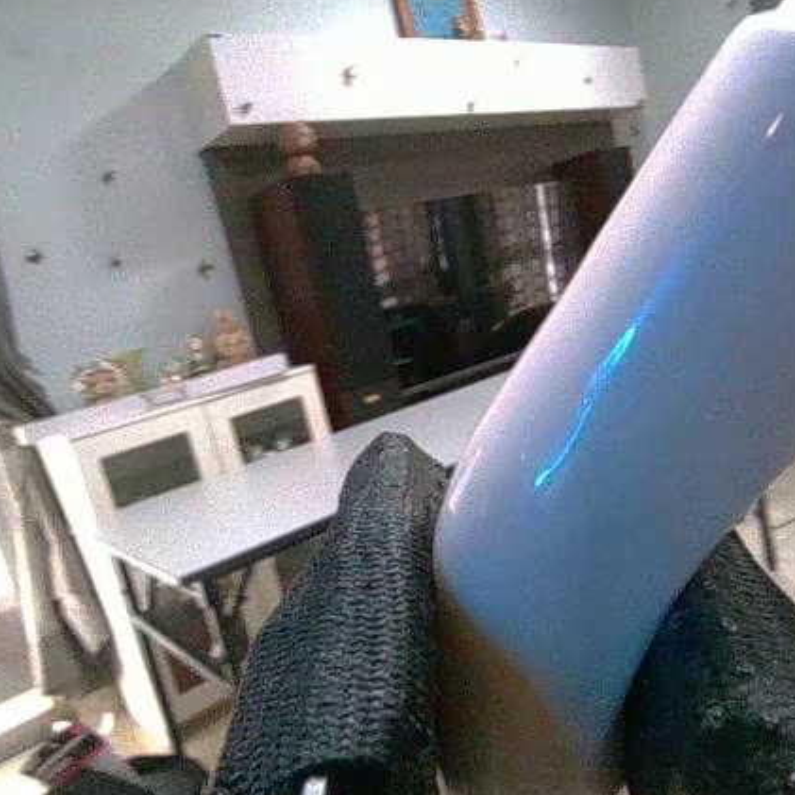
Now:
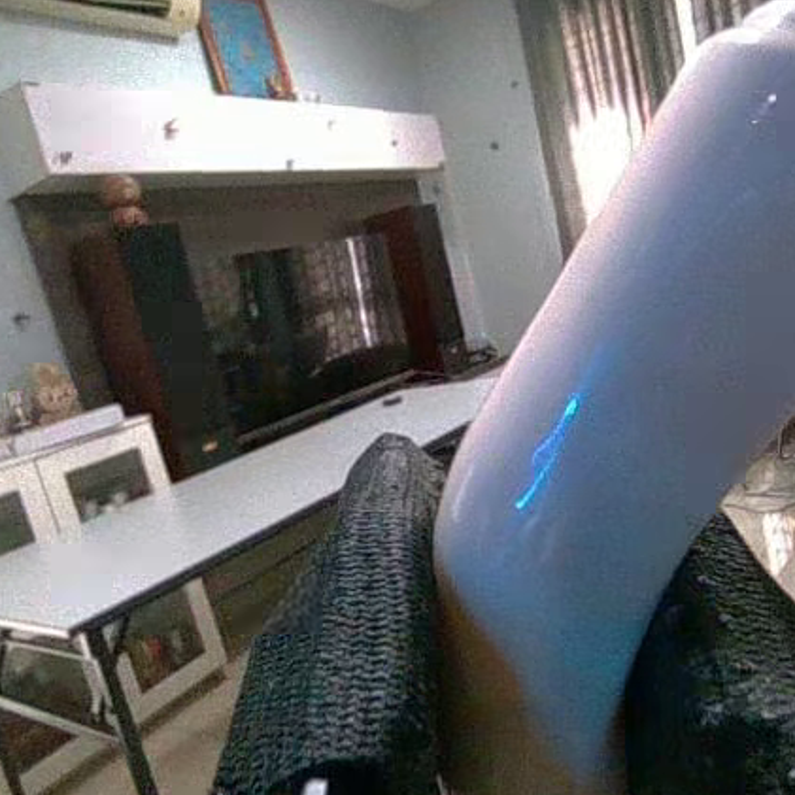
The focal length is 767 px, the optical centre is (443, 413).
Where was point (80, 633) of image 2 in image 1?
[195, 581]
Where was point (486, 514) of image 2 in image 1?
moved
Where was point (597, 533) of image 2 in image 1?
moved
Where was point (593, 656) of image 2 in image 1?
moved
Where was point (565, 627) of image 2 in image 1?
moved
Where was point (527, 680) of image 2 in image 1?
moved
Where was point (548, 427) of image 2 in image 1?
moved
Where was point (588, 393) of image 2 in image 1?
moved
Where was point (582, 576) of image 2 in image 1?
moved
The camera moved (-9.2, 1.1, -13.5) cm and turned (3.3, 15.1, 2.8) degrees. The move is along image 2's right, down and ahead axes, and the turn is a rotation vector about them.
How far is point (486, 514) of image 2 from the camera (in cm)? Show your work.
Match in image 1: it moved, so can't triangulate
Depth ≈ 6.8 cm
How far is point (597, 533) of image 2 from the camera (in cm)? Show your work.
Match in image 1: it moved, so can't triangulate
Depth ≈ 6.4 cm
